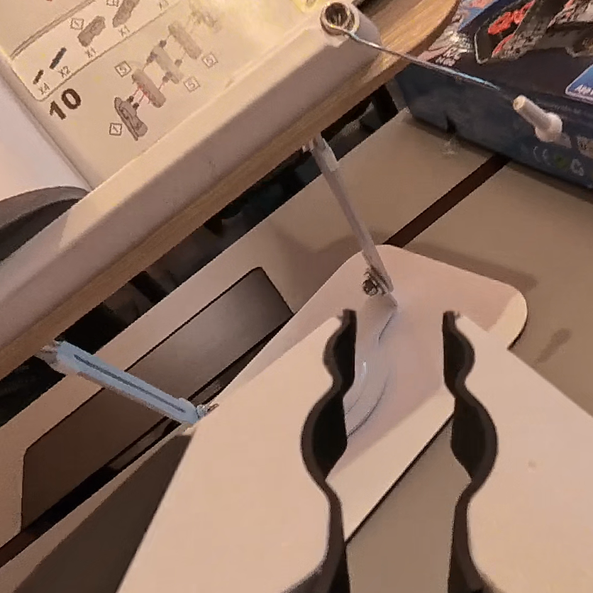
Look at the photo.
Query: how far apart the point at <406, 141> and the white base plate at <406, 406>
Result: About 11.5 in, straight-line.
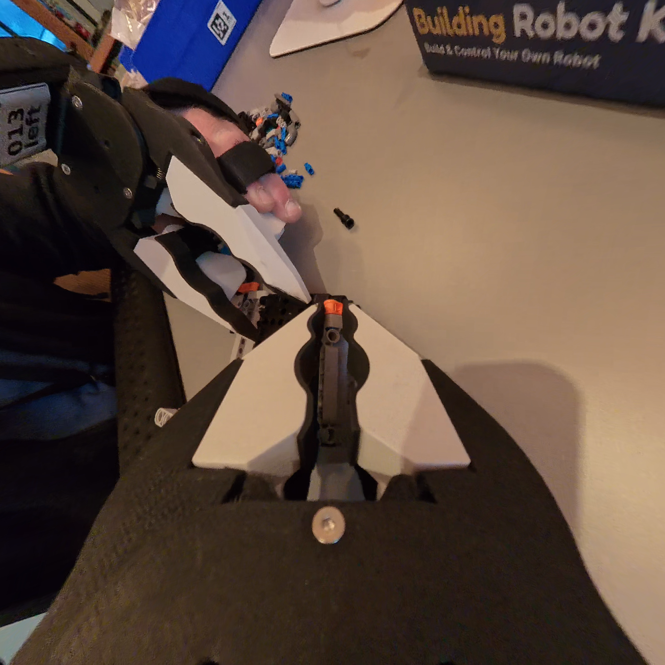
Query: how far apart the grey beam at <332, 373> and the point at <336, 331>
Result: About 0.9 in, straight-line.
